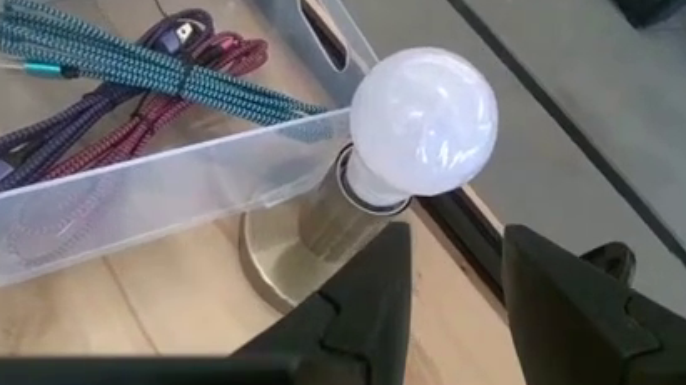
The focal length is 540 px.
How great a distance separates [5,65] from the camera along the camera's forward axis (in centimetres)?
29.4

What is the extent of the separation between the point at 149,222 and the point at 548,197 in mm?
1548

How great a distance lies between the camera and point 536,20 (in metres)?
2.083

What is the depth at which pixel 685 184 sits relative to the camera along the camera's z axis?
76.42 inches

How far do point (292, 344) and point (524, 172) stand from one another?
1684mm

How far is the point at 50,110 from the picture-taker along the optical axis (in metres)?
0.295

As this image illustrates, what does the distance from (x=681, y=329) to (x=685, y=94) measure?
8.873 feet

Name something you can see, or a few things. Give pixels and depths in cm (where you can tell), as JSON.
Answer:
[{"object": "white bulb lamp", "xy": [423, 125], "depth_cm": 19.5}, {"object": "clear bin", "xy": [124, 185]}]

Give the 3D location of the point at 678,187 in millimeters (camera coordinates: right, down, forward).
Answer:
(1260, -14, 1910)

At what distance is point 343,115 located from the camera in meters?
0.235

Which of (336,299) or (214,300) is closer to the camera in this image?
(336,299)

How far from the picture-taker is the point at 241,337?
0.279 meters

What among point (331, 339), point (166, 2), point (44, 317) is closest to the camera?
point (331, 339)

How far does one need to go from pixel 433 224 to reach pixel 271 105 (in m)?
0.130

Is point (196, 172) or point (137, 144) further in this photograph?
point (137, 144)

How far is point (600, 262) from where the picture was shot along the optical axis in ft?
1.152

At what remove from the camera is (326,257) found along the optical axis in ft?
0.961

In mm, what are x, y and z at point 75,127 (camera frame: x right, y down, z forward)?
(-124, -31, 269)
